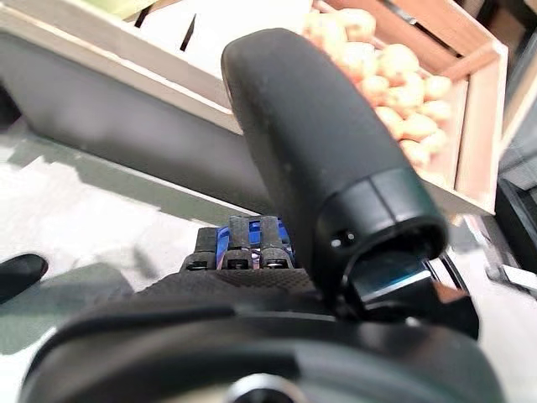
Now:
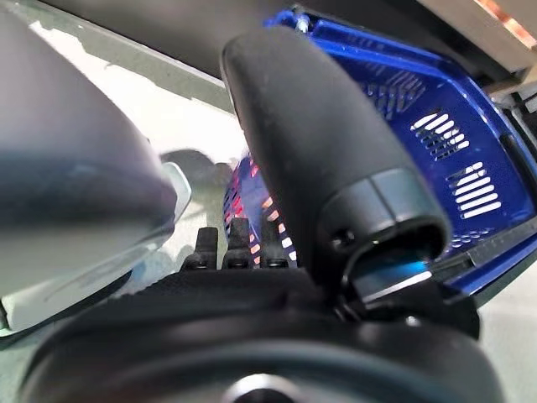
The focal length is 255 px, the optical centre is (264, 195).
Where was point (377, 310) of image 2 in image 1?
on the gripper
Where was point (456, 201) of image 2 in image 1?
hidden
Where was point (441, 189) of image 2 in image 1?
hidden
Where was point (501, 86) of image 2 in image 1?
hidden
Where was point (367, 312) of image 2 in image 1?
on the gripper
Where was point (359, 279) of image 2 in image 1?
on the gripper
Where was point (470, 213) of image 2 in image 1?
hidden
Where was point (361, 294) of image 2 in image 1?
on the gripper
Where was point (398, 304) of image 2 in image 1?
on the gripper
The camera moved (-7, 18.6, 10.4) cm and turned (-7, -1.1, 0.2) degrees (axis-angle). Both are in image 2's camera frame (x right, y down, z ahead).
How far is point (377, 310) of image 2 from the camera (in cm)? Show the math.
In image 1: it moves with the camera, so can't triangulate
Estimated depth ≈ 5.5 cm
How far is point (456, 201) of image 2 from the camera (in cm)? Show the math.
In image 1: hidden, so can't triangulate
Estimated depth ≈ 46.2 cm
